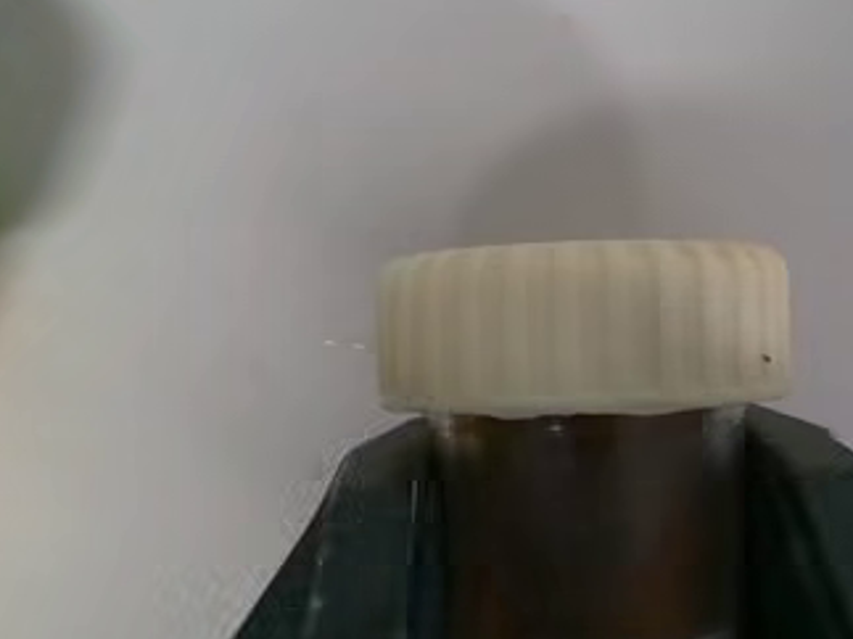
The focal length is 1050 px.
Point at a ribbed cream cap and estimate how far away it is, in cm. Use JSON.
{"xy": [584, 323], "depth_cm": 7.6}
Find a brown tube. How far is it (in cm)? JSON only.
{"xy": [598, 595], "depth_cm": 7.9}
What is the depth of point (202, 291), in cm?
10.8
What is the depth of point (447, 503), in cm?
8.6
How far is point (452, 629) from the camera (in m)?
0.08
